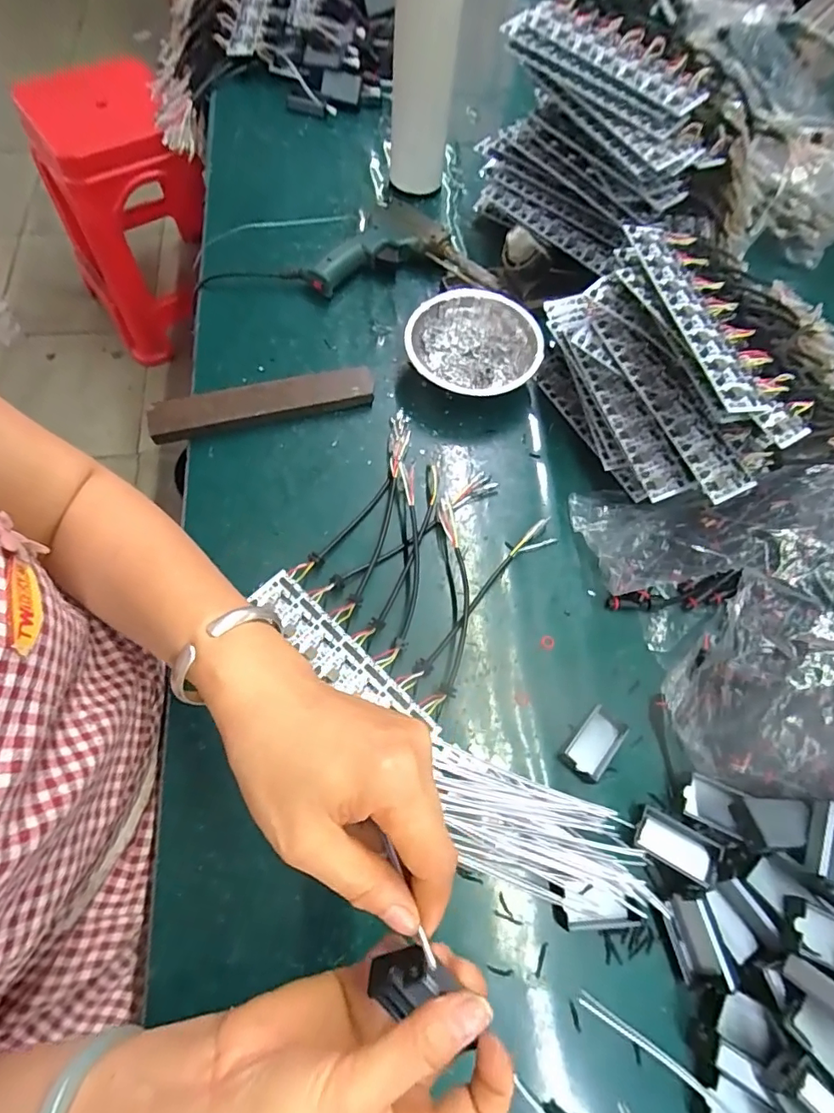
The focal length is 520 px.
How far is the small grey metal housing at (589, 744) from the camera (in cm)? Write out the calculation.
Endpoints: (623, 724), (583, 779)
Real span ≈ 5.1 cm
Span in the image = sqrt((623 - 583)^2 + (779 - 724)^2) = 68 px
Depth = focal length * real span / span in the image = 520 * 5.1 / 68 = 39.0 cm
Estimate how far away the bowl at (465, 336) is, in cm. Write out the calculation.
Endpoints: (403, 342), (544, 342)
Real span ≈ 13.8 cm
Span in the image = 544 - 403 = 141 px
Depth = focal length * real span / span in the image = 520 * 13.8 / 141 = 50.9 cm
